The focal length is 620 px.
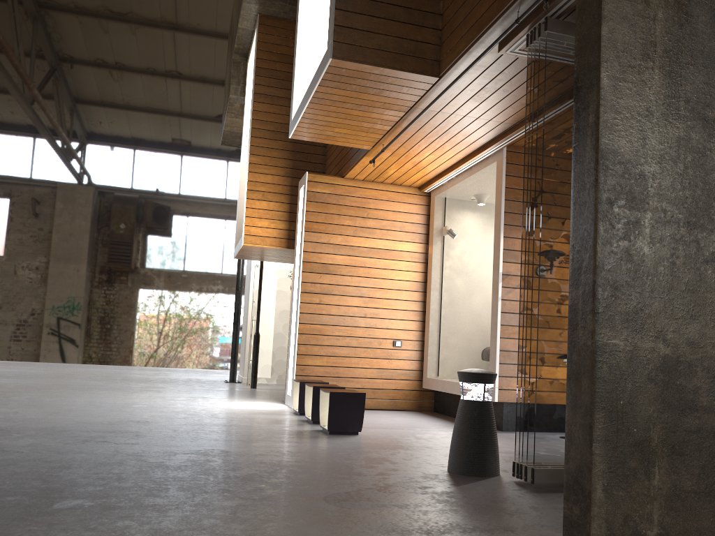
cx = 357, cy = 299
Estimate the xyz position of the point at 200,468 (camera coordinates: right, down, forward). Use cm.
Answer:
(-97, 105, 381)

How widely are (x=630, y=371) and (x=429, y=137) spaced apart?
4899 millimetres

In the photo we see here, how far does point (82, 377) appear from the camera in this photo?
38.3 feet

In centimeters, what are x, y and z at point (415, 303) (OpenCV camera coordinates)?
(78, 6, 842)

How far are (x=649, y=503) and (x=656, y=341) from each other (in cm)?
53

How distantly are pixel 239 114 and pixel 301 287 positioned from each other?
5144 millimetres

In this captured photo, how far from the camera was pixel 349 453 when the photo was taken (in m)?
4.68

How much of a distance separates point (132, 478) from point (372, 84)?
3682mm

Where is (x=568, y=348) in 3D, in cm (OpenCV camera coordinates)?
(73, 17, 215)

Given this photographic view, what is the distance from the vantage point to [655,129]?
214 cm

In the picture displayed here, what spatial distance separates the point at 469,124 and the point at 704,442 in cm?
460

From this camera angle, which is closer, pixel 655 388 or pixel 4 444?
pixel 655 388

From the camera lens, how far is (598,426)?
1995mm

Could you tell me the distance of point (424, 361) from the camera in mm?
8314

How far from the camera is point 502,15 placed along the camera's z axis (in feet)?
13.6

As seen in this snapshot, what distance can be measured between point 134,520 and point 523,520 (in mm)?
1799

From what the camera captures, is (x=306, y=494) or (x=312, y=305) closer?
(x=306, y=494)

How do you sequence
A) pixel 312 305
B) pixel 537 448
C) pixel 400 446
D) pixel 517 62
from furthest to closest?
pixel 312 305 > pixel 400 446 > pixel 517 62 > pixel 537 448

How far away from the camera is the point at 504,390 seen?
21.1 ft

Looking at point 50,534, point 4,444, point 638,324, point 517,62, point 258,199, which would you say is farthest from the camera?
point 258,199

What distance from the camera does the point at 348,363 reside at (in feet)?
26.6

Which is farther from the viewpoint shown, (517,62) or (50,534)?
(517,62)

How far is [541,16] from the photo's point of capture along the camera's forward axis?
402 centimetres
